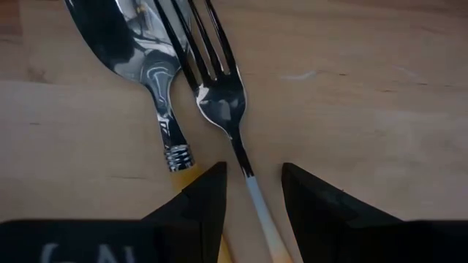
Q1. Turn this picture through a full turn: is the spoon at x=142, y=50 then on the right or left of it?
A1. left

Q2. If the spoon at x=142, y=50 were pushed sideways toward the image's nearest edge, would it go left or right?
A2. left

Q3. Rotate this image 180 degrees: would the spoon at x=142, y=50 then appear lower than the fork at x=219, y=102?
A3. yes

